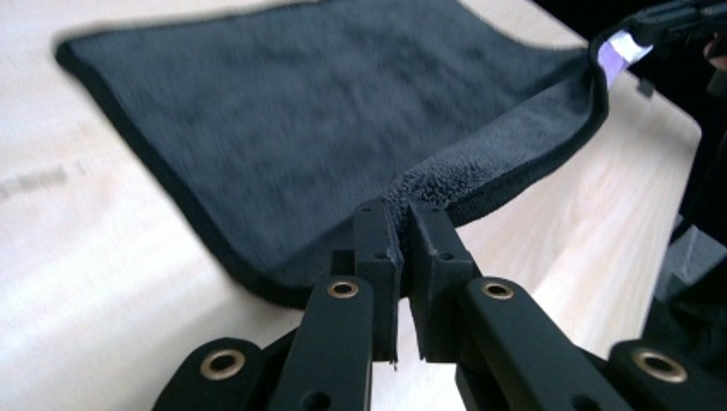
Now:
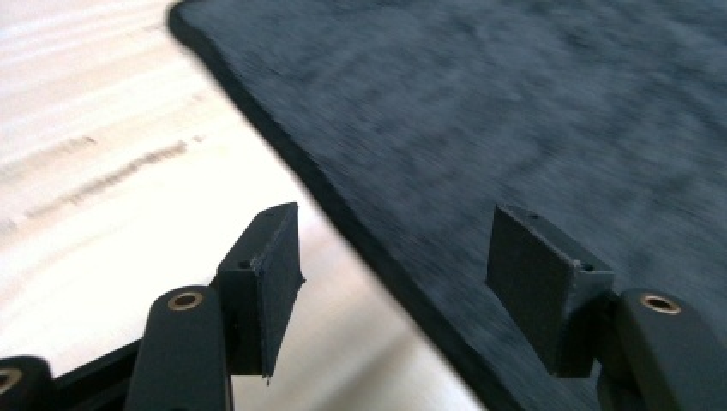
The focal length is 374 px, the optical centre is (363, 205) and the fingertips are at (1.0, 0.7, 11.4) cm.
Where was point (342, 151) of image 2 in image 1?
[221, 184]
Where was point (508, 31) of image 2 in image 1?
[377, 91]
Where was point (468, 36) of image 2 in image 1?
[344, 94]
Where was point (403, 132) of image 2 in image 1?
[277, 169]
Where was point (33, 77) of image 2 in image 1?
out of view
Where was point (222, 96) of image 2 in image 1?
[106, 127]
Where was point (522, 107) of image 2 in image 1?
[380, 153]
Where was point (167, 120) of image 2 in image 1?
[49, 146]
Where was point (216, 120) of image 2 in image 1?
[99, 149]
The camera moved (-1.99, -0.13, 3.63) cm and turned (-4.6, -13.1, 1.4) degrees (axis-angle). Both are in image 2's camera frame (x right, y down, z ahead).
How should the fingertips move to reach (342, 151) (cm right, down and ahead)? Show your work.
Match in image 1: (221, 184)
Lens distortion: small
Corrected for the turn = (221, 184) rotated by (4.6, 13.1, -1.4) degrees = (311, 158)
Shift in x = 311 − 342 = -31 px
Pixels from centre = 311 − 363 = -52 px
Depth = (focal length × move right − pixels from centre × move ahead) / shift = (374 × (-1.99) − (-52) × 3.63) / (-31) = (-744.26 − (-188.76)) / (-31) = -555.5 / (-31) = 17.9 cm
Right of the camera = (x − centre x) × depth / focal length = (342 − 363) × 17.9 / 374 = -1.0 cm
Down from the camera = (y − centre y) × depth / focal length = (151 − 205) × 17.9 / 374 = -2.6 cm
Offset = (right, down, depth) − fingertips = (-1.0, -2.6, 17.9) − (1.0, 0.7, 11.4) = (-2.0, -3.3, 6.5) cm
Would closing now pinch that exact spot? no
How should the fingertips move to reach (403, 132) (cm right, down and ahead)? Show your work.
Match in image 1: (277, 169)
Lens distortion: small
Corrected for the turn = (277, 169) rotated by (4.6, 13.1, -1.4) degrees = (362, 141)
Shift in x = 362 − 403 = -41 px
Pixels from centre = 362 − 363 = -1 px
Depth = (focal length × move right − pixels from centre × move ahead) / shift = (374 × (-1.99) − (-1) × 3.63) / (-41) = (-744.26 − (-3.63)) / (-41) = -740.63 / (-41) = 18.1 cm
Right of the camera = (x − centre x) × depth / focal length = (403 − 363) × 18.1 / 374 = 1.9 cm
Down from the camera = (y − centre y) × depth / focal length = (132 − 205) × 18.1 / 374 = -3.5 cm
Offset = (right, down, depth) − fingertips = (1.9, -3.5, 18.1) − (1.0, 0.7, 11.4) = (0.9, -4.2, 6.7) cm
Would closing now pinch that exact spot? no
